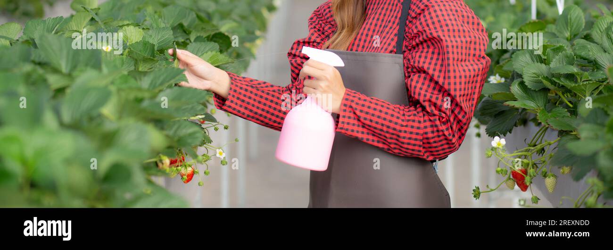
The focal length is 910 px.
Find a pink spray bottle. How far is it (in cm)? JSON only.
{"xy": [308, 126], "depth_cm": 174.3}
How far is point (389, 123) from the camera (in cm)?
181.9
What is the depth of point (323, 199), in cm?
199.8
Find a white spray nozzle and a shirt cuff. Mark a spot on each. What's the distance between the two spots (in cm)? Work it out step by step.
White spray nozzle: pixel (323, 56), depth ≈ 172.6 cm
Shirt cuff: pixel (347, 112), depth ≈ 180.9 cm
Difference in the image plane ≈ 11.7 cm
Depth difference = 180.9 − 172.6 = 8.3 cm
Straight-line distance = √(difference in the image plane² + depth difference²) = √(11.7² + 8.3²) = 14.3 cm
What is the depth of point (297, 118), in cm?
174.9
